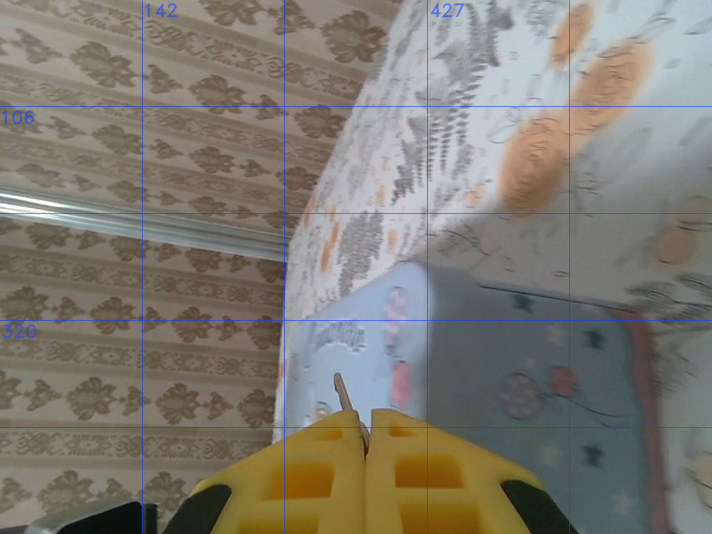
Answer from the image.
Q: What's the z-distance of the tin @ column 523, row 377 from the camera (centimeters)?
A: ~11.0 cm
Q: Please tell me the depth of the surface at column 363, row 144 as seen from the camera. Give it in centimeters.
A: ~45.3 cm
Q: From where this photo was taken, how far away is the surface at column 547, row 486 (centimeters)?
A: ~10.7 cm
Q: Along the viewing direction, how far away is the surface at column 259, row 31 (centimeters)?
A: ~47.7 cm
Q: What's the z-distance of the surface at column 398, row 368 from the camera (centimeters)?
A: ~11.3 cm
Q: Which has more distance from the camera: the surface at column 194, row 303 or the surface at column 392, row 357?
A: the surface at column 194, row 303
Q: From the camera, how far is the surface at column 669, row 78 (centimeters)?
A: ~13.5 cm
